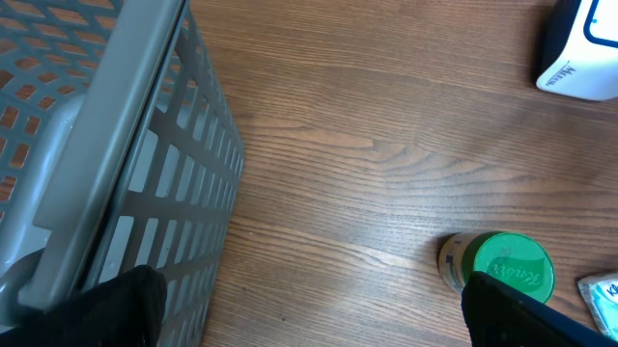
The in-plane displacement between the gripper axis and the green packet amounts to 11.3 in to the right and 6.4 in down.
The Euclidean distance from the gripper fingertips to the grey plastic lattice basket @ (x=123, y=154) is 2.5 in.
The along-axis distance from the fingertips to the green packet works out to 6.3 in.
